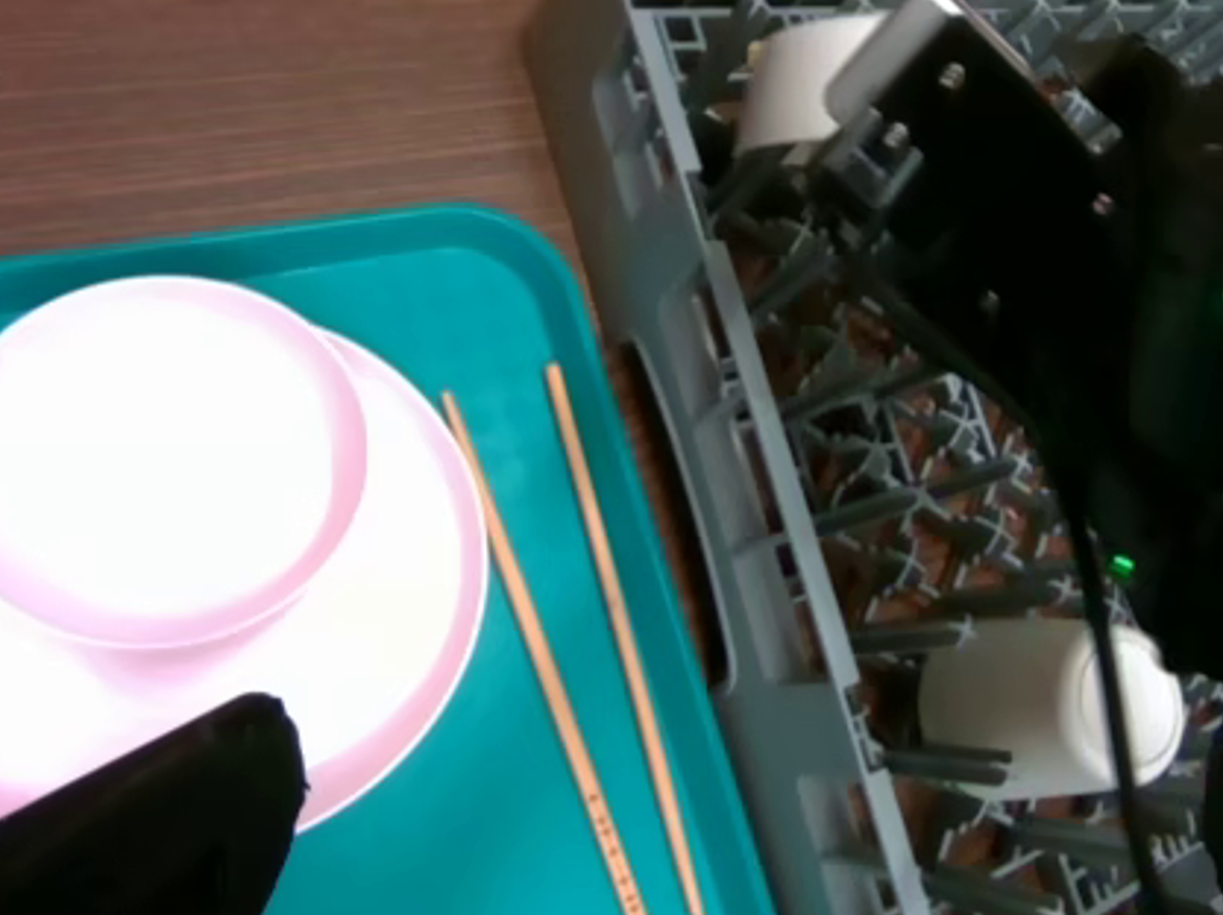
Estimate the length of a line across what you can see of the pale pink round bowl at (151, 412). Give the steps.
Real size ≈ 12.4 cm
Edges: (148, 277), (148, 646)
Apparent size = 646 - 277 = 369 px
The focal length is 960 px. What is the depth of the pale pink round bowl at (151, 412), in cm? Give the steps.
Depth = focal length * real size / apparent size = 960 * 12.4 / 369 = 32.3 cm
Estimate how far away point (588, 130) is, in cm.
40.0
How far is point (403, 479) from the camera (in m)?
0.368
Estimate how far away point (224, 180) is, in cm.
37.7
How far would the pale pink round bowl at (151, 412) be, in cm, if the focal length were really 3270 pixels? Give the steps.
Depth = focal length * real size / apparent size = 3270 * 12.4 / 369 = 109.9 cm
